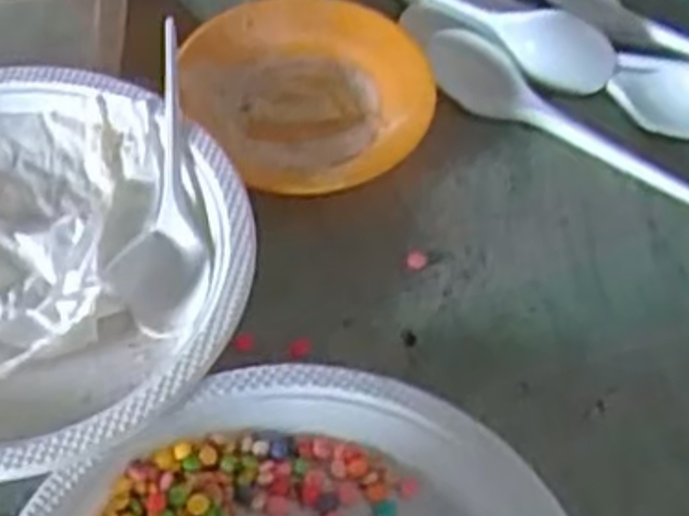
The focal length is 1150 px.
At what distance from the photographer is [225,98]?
0.551 meters

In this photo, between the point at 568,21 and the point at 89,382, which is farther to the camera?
the point at 568,21

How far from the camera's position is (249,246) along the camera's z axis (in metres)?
0.484

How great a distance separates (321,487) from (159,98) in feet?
0.640

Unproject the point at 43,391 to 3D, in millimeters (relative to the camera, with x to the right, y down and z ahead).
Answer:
(-120, 53, 453)

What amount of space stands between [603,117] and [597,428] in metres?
0.175

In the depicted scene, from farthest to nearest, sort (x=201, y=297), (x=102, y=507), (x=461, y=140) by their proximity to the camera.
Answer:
(x=461, y=140)
(x=201, y=297)
(x=102, y=507)

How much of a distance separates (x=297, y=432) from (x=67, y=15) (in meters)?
0.271

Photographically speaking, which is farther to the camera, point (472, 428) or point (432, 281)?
point (432, 281)

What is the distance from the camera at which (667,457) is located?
0.456 metres

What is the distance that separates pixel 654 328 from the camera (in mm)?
492

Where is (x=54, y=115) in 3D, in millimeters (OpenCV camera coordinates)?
(-134, -66, 533)

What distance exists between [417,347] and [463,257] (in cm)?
5.1

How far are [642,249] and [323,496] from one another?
0.187m

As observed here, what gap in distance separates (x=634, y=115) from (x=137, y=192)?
0.241 metres

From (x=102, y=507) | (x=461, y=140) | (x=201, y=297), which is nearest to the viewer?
(x=102, y=507)

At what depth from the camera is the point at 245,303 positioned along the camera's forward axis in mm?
468

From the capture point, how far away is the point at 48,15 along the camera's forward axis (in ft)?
1.940

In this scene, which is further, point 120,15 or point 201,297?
point 120,15

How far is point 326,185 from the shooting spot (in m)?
0.515

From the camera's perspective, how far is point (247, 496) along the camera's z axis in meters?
0.430

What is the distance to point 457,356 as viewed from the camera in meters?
0.481

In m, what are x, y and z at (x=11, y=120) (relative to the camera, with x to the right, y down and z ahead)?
(-0.153, -0.063, 0.531)
